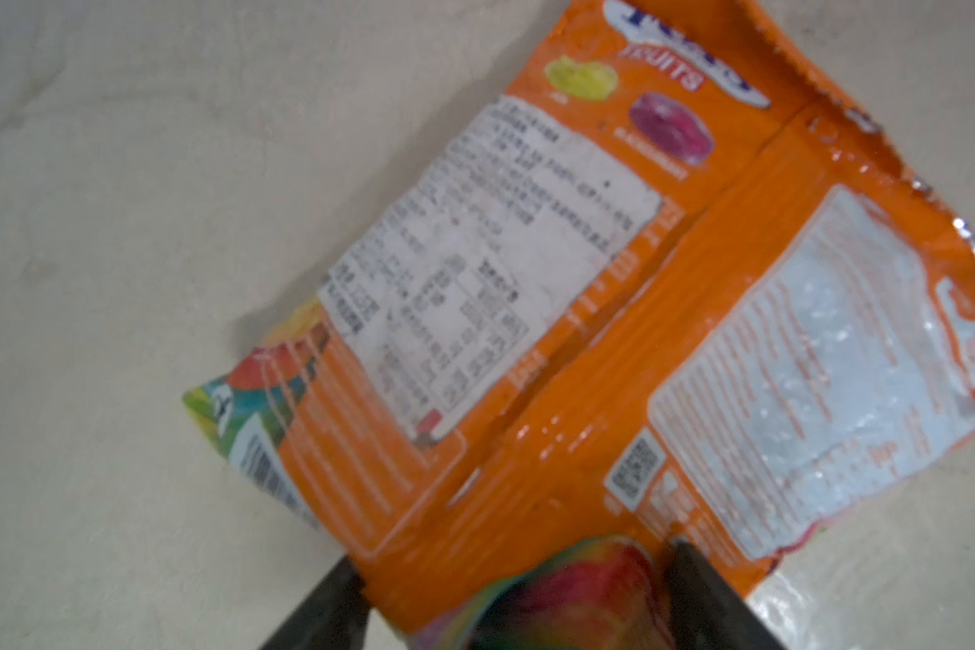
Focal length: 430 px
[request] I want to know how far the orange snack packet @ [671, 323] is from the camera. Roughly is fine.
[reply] Around 8 cm
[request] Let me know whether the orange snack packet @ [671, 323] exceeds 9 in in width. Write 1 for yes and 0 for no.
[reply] 0
